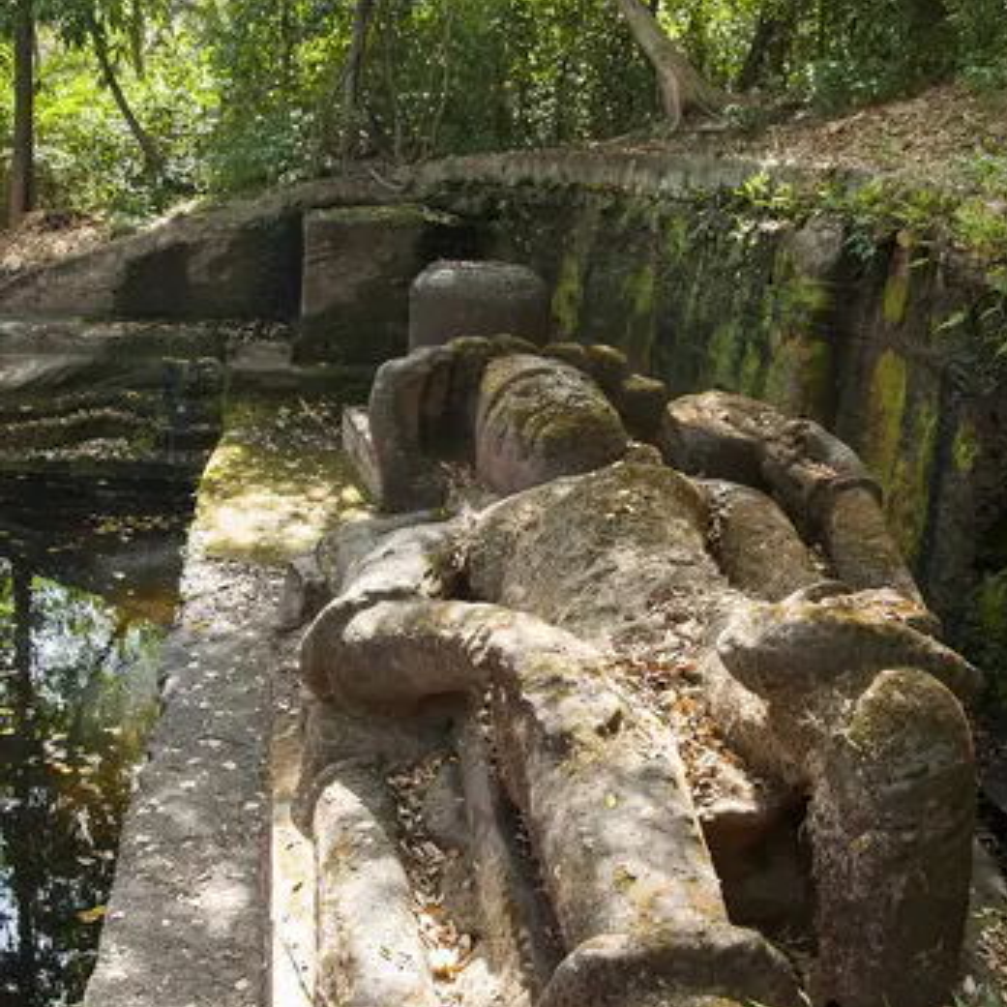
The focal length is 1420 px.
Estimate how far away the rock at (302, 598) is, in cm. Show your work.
Endpoints: (308, 554), (288, 634)
True size ≈ 38.4 cm
Size in the image = √((308 − 288)² + (634 − 554)²) = 82 px
Distance from the camera = focal length × true size ÷ size in the image = 1420 × 38.4 ÷ 82 = 665.0 cm
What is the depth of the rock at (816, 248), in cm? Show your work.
Endpoints: (816, 217), (816, 281)
True size ≈ 32.9 cm
Size in the image = 281 − 217 = 64 px
Distance from the camera = focal length × true size ÷ size in the image = 1420 × 32.9 ÷ 64 = 730.0 cm
